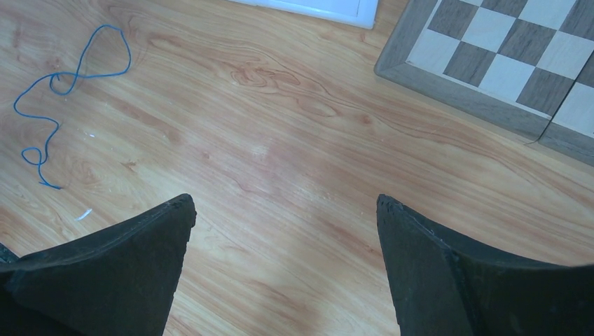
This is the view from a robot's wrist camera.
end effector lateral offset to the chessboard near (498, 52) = right: 17.3 centimetres
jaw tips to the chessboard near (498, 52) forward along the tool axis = 14.7 centimetres
